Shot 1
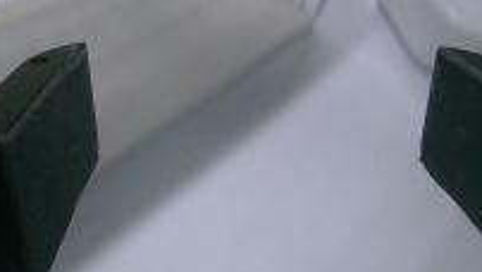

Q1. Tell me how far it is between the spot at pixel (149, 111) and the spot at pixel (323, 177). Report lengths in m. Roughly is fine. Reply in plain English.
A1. Estimated: 0.13 metres.

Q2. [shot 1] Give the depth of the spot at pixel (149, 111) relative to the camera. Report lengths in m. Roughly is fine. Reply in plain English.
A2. Approximately 0.35 metres.

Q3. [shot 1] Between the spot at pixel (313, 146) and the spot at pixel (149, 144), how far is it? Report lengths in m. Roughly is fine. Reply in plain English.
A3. It's about 0.12 metres.

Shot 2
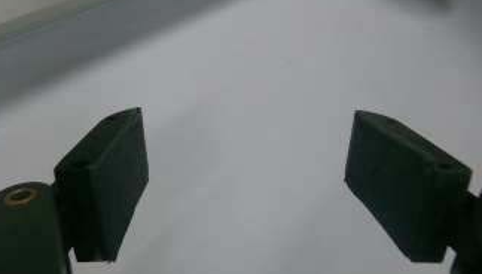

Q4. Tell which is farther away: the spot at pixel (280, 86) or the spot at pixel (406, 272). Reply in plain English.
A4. The spot at pixel (280, 86) is further.

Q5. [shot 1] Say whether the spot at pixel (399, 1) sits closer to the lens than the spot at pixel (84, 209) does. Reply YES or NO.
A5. NO

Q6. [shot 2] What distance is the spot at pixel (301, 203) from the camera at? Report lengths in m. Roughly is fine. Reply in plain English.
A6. Depth: 0.21 metres.

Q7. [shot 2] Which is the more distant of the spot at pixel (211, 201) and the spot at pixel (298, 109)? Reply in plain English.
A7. My answer is the spot at pixel (298, 109).

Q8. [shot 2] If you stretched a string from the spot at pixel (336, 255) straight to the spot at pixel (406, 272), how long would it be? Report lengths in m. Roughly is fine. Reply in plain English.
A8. I get 0.05 metres.

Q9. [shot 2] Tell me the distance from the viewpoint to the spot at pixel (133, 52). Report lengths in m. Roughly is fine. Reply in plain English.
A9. About 0.22 metres from the camera.

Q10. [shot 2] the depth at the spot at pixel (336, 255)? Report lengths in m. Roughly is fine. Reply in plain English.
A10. 0.20 metres or so.

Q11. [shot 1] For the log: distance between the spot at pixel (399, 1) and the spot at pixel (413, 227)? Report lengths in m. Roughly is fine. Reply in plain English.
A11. Just about 0.22 metres.

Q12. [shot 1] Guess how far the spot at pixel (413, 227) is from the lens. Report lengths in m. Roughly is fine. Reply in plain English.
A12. It's about 0.37 metres away.

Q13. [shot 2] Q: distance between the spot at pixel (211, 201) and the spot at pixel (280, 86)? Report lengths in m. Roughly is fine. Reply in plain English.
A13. Estimated: 0.11 metres.

